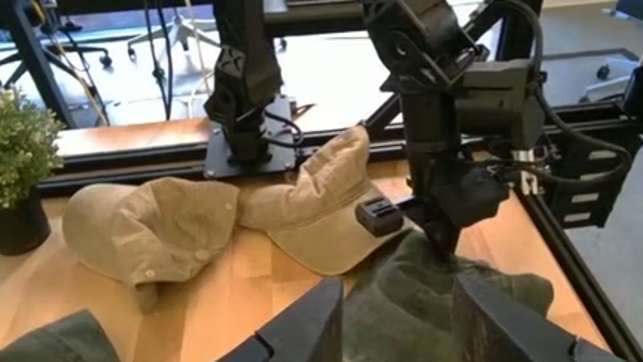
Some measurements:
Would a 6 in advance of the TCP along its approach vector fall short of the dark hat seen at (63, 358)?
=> Yes.
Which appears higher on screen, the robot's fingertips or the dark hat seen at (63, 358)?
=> The robot's fingertips are higher in the picture.
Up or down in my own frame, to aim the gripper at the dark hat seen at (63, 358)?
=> You'd move down.
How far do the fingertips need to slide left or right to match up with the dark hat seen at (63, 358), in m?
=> Just about 0.271 m to the left.
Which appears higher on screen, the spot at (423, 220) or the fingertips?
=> In the picture, the spot at (423, 220) appears higher than the fingertips.
